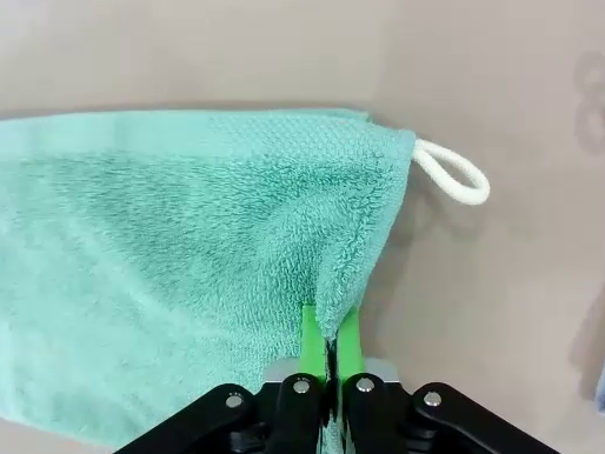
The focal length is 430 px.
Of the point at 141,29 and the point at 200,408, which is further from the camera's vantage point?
the point at 141,29

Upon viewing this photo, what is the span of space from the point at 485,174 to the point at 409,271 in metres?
0.05

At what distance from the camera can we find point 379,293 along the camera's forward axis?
0.18 m

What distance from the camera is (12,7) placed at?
0.17m

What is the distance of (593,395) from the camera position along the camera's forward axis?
0.18m

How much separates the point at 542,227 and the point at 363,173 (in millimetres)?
92

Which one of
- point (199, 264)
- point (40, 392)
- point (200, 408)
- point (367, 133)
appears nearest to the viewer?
point (200, 408)

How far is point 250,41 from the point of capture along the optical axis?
165mm

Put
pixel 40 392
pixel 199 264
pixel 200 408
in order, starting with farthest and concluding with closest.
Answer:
1. pixel 40 392
2. pixel 199 264
3. pixel 200 408

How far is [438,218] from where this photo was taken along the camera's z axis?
171 mm

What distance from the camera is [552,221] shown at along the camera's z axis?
0.16m

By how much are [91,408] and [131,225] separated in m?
0.10

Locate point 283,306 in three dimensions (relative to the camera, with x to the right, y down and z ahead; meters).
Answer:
(-0.007, 0.028, 0.149)

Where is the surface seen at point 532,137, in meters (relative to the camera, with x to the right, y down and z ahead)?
(0.096, -0.037, 0.158)

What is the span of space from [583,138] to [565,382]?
0.12 metres

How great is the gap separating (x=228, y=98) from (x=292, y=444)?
0.14 meters

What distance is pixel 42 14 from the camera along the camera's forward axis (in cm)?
17.3

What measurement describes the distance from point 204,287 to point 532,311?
0.14m

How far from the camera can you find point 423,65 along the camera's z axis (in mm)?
158

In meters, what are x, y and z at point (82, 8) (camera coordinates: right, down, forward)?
(-0.108, -0.104, 0.169)

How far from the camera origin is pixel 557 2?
14.3 cm

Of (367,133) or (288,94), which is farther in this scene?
(288,94)

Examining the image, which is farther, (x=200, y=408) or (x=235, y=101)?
(x=235, y=101)
